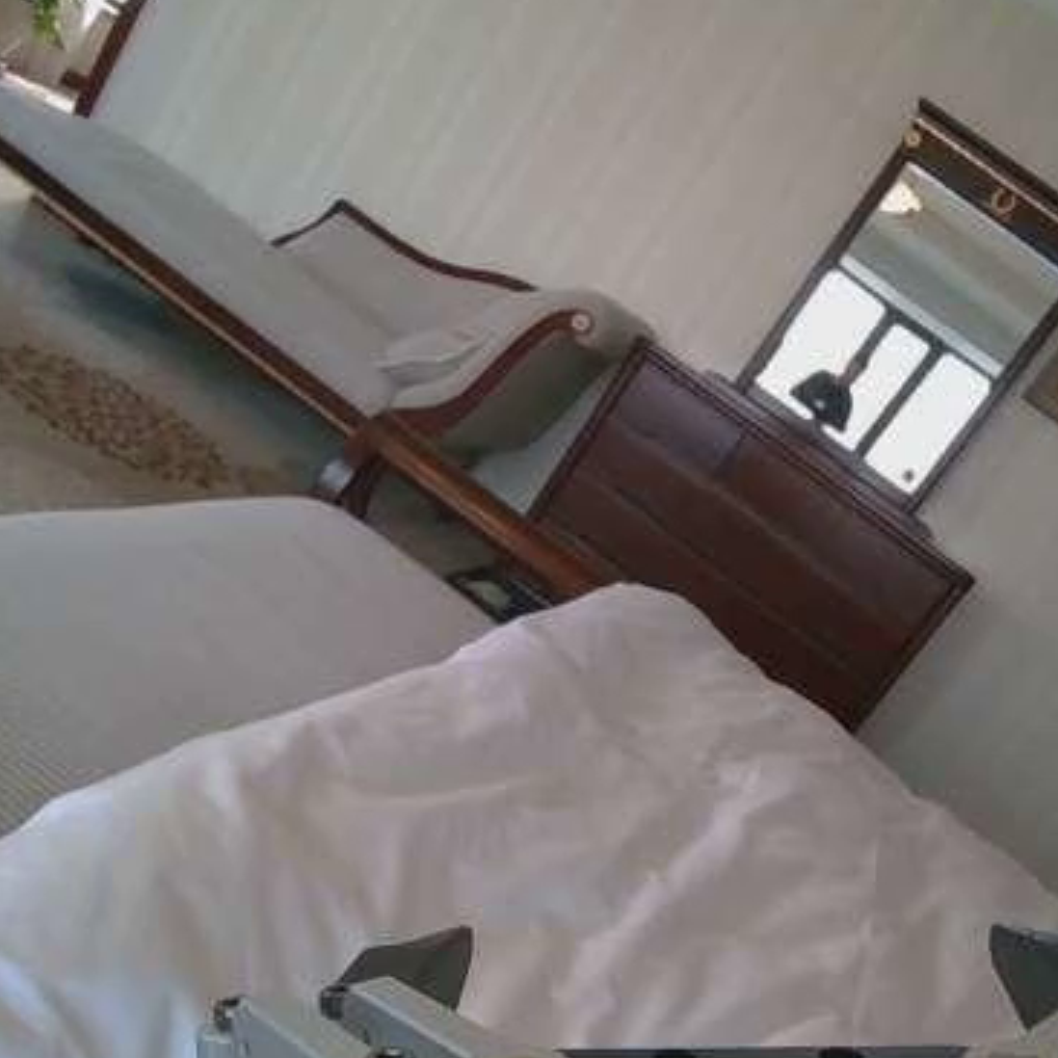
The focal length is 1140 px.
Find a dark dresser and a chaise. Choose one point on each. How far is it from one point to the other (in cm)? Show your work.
Dark dresser: at (683, 487), depth ≈ 325.6 cm
Chaise: at (374, 328), depth ≈ 351.4 cm
Difference in the image plane ≈ 109.7 cm
Depth difference = 351.4 - 325.6 = 25.8 cm
Straight-line distance = √(difference in the image plane² + depth difference²) = √(109.7² + 25.8²) = 112.7 cm
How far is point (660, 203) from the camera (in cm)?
357.5
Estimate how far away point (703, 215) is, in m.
3.560
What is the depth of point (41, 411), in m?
2.492
